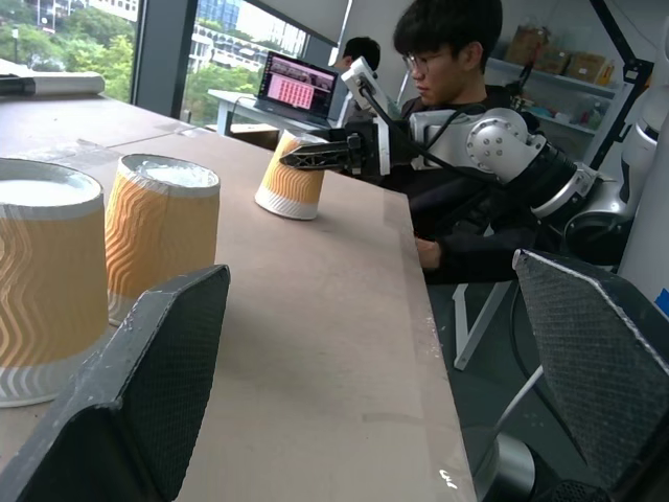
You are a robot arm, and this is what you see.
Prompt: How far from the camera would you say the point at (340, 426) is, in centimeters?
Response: approximately 20.9 centimetres

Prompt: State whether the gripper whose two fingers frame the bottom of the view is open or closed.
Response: Open

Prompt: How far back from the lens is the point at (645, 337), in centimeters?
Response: approximately 6.2 centimetres

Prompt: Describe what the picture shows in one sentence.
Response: A robot arm grips one of three upside-down patterned paper cups on a table, with a person in dark clothes sitting behind it and another person farther back near a laptop and windows.

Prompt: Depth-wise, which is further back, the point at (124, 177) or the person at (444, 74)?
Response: the person at (444, 74)

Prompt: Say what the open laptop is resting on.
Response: A white table

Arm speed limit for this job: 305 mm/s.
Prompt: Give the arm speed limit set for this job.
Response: 305 mm/s

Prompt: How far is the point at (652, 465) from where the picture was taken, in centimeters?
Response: approximately 6.1 centimetres

